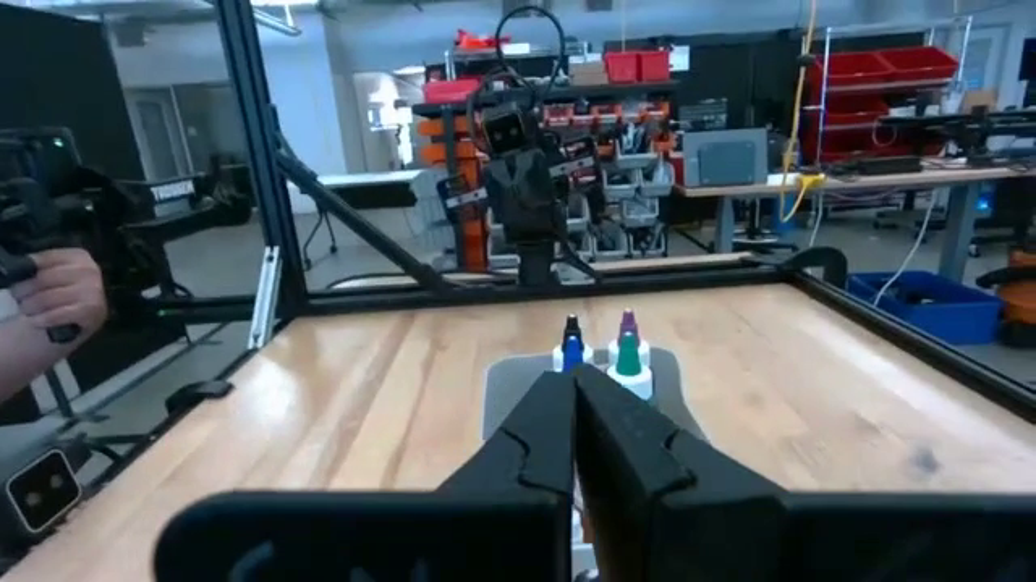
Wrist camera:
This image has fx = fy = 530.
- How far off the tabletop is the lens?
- The lens's height over the tabletop is 10 inches.
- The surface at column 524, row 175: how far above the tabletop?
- Measured up from the tabletop, the surface at column 524, row 175 is at 8 inches.
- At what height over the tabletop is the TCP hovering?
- The tool tip's height over the tabletop is 8 inches.
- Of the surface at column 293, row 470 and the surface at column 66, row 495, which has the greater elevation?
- The one that's higher is the surface at column 66, row 495.
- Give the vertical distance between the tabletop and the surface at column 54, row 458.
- Relative to the tabletop, the height of the surface at column 54, row 458 is 2 inches.
